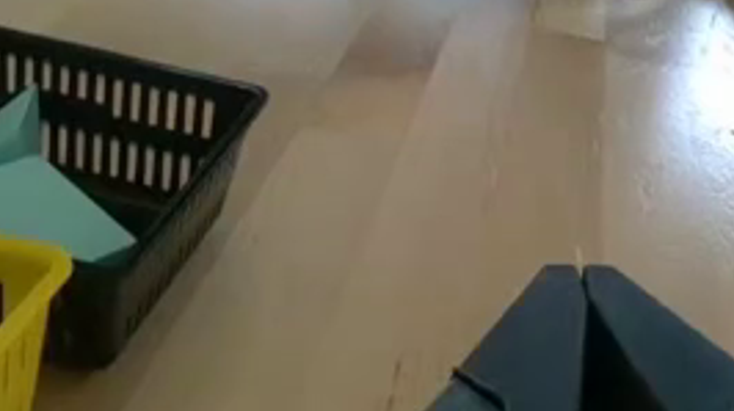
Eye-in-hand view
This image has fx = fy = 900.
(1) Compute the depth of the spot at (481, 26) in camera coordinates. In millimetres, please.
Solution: I'd estimate 550 millimetres.
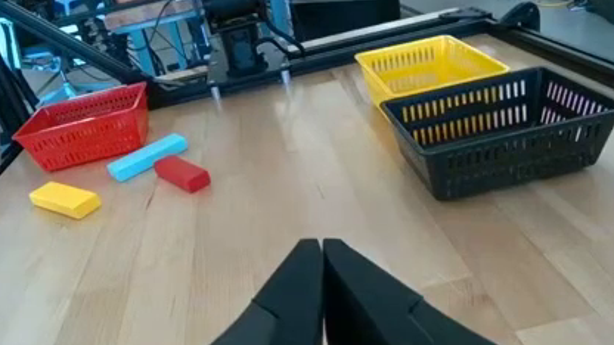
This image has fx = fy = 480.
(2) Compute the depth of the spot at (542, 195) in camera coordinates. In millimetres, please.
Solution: I'd estimate 362 millimetres.
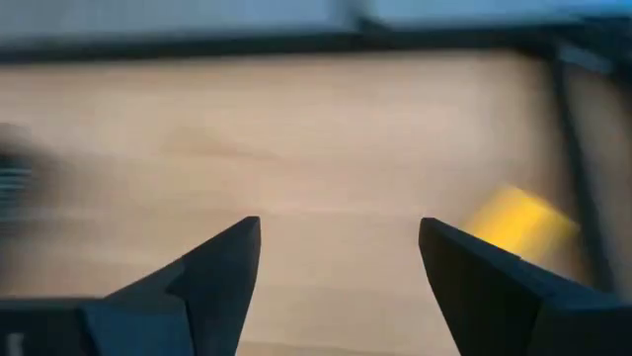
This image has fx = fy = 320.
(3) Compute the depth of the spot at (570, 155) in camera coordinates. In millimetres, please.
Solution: I'd estimate 210 millimetres.
